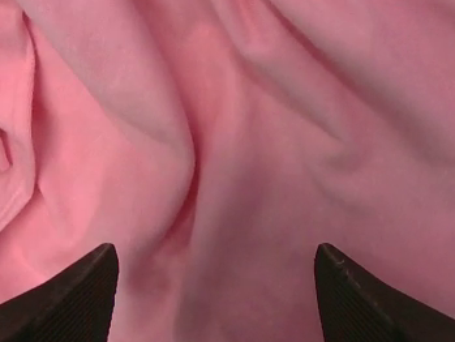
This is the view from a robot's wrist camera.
Operator: Does the TCP fall short of the pink cloth at [214, 73] after 1.7 cm along its heading?
Robot: Yes
